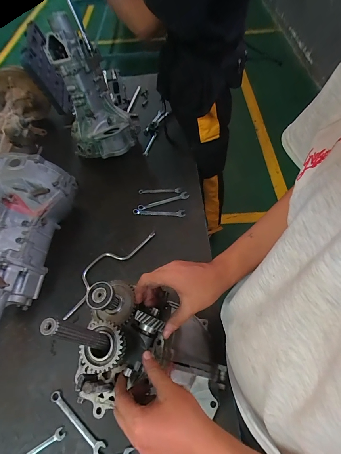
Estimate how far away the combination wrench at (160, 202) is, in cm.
93.5
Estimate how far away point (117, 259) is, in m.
0.80
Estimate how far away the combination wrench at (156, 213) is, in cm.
91.4
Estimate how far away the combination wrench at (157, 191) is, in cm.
96.3
